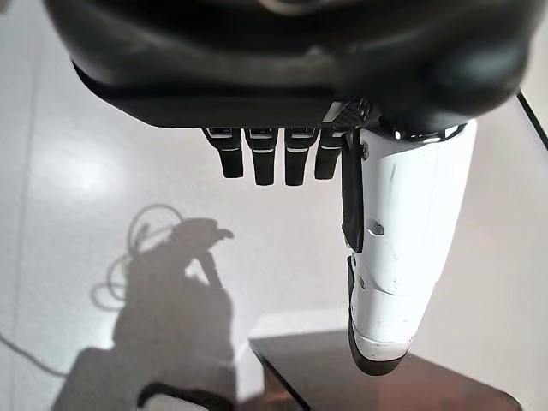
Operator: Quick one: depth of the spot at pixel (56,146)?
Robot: The camera is 0.455 metres from the spot at pixel (56,146).
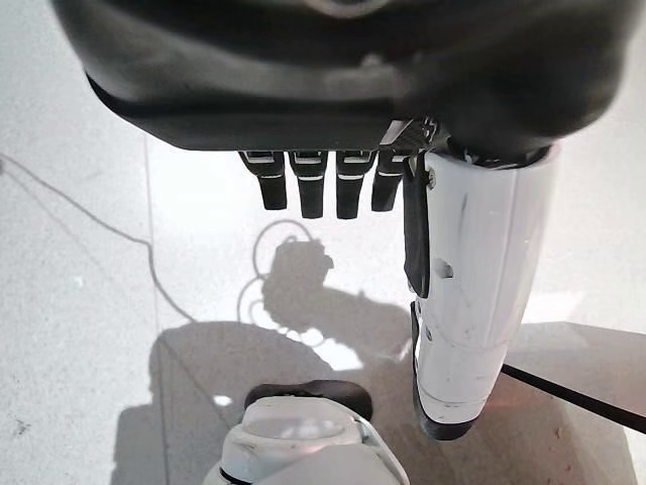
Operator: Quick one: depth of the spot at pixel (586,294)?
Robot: The camera is 0.577 metres from the spot at pixel (586,294).
